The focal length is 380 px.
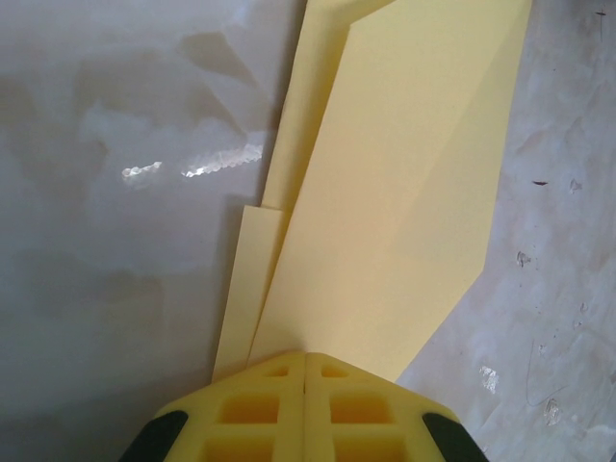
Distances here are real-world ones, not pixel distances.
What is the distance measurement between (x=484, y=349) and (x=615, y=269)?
0.140 m

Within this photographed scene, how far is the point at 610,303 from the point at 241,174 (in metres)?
0.253

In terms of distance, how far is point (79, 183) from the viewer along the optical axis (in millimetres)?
63

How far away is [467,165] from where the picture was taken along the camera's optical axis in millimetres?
124

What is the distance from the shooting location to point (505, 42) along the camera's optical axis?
0.128m

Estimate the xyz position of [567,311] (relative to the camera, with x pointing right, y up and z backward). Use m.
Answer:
(0.134, -0.039, -0.189)

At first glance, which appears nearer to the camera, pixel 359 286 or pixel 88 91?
pixel 88 91

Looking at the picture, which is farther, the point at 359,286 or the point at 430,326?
the point at 430,326

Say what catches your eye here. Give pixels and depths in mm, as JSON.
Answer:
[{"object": "paper", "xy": [385, 192], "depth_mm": 104}, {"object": "tabletop", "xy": [116, 242], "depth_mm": 67}]

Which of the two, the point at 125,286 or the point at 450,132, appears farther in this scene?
the point at 450,132

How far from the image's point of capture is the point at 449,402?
137 millimetres

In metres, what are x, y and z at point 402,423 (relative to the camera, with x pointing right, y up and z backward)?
(0.016, -0.031, -0.061)

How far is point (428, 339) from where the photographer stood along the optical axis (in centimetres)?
12.5

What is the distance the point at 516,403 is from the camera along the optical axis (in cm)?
16.9

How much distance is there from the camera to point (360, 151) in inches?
3.80

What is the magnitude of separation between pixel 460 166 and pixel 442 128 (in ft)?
0.051

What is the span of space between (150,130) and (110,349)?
0.041 m

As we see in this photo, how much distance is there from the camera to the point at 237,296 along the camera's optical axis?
0.082m
